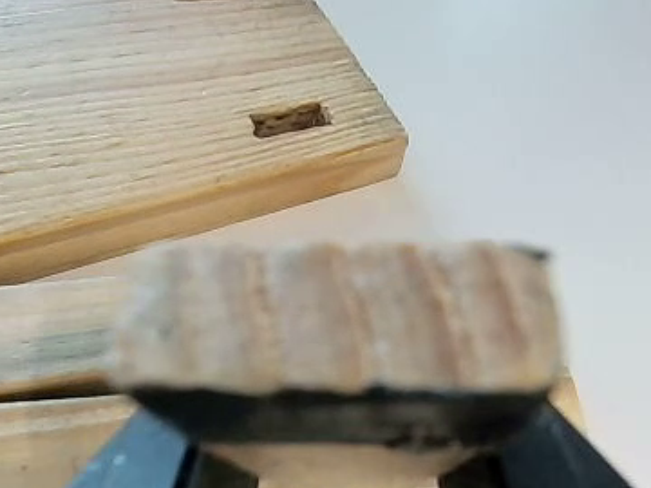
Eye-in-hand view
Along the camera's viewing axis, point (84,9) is 24cm out.
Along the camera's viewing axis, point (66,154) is 20cm out.
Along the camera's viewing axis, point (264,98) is 24cm out.
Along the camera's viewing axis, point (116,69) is 23cm out.
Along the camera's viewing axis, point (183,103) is 22cm out.
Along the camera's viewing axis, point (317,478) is 7cm out.
